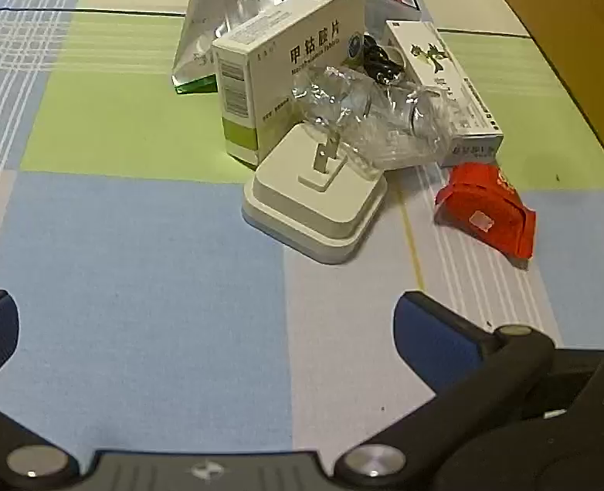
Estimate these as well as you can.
- Report the point-to-point distance between the white-green medicine box located at (288,52) and the silver pouch located at (226,5).
- 84 mm
- What is the depth separation between the white-green medicine box located at (288,52) and the silver pouch located at (226,5), the farther of the two?
- 51 mm
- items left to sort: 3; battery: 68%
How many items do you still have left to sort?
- I have 3 items left to sort.
- What's the depth of the white charger plug located at (315,198) in this frame?
- 281 mm
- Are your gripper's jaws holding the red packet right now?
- No, the red packet is lying on the cloth beyond the jaws.
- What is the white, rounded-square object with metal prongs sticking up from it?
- It looks like a white plug or charger with its metal prongs facing up.
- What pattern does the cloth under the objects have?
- It has large blocks of blue, green and pale colour, with thin stripes in places.
